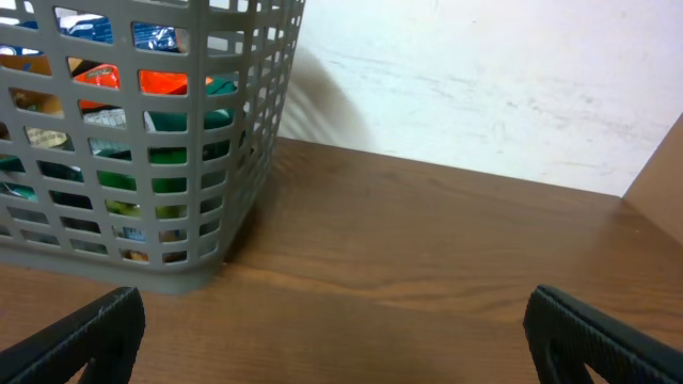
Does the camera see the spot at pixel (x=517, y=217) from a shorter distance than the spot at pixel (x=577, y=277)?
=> No.
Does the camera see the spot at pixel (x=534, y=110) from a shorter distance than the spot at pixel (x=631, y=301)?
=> No.
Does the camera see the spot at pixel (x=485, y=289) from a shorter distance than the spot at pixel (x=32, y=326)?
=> No.
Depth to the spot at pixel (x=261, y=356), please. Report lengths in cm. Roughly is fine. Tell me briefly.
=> It's roughly 26 cm from the lens.
